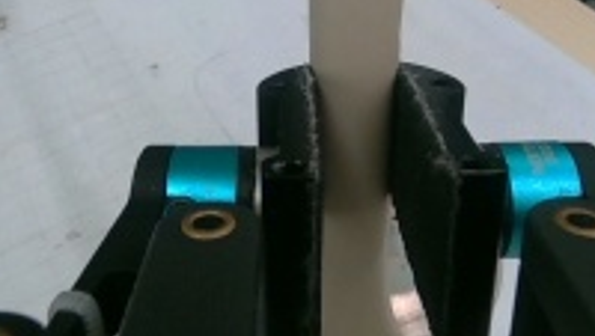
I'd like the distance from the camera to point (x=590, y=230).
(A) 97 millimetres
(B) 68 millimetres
B

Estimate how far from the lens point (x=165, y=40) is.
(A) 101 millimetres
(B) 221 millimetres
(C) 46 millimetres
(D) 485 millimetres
D

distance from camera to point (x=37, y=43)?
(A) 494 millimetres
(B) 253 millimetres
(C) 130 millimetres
A

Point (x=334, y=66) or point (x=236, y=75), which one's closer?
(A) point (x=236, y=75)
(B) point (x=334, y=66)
B

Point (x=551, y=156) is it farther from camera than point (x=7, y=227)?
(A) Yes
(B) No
B

